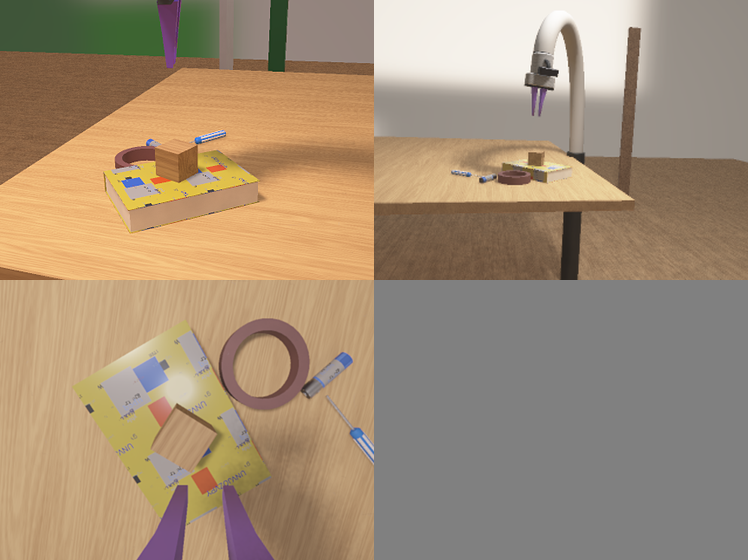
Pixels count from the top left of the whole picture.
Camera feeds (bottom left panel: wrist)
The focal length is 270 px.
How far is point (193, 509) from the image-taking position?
0.32m

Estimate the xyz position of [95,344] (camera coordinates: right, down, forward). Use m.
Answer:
(-0.104, -0.087, 0.317)

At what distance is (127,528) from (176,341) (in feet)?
0.81

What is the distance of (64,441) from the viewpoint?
13.21 inches

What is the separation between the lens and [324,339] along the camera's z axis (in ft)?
1.06

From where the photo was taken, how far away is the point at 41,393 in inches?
12.80

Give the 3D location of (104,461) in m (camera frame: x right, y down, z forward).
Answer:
(-0.103, 0.052, 0.341)

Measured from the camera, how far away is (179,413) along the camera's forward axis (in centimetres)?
25.1

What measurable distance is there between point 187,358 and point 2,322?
211 millimetres

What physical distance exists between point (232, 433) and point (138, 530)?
0.597 feet

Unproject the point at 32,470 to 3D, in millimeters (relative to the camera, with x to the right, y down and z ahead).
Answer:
(-189, 62, 341)

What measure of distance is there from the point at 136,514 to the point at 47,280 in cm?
29.3

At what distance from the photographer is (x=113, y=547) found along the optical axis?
362 mm

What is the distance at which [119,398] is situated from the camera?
0.960 ft

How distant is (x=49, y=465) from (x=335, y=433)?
0.36 metres

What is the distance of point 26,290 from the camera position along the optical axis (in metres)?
0.31

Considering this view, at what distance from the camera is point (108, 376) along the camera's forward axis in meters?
0.29
